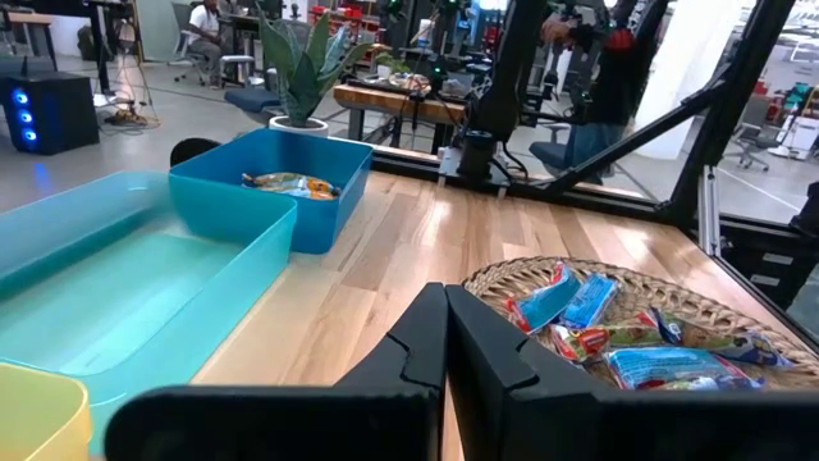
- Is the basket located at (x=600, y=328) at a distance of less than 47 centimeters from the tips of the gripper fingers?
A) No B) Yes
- B) Yes
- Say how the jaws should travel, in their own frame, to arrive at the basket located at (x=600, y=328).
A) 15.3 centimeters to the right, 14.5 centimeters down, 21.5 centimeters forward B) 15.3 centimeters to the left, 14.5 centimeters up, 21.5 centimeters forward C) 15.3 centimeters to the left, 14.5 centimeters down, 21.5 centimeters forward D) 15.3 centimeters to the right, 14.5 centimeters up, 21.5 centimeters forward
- A) 15.3 centimeters to the right, 14.5 centimeters down, 21.5 centimeters forward
